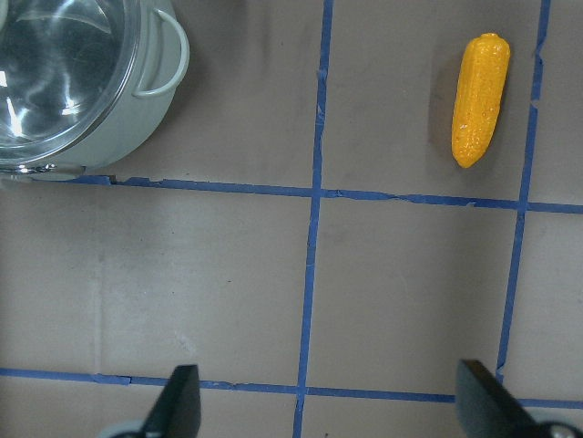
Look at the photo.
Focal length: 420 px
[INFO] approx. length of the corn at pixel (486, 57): 0.138 m.
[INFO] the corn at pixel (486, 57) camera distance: 0.424 m.
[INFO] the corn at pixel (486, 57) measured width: 0.043 m.
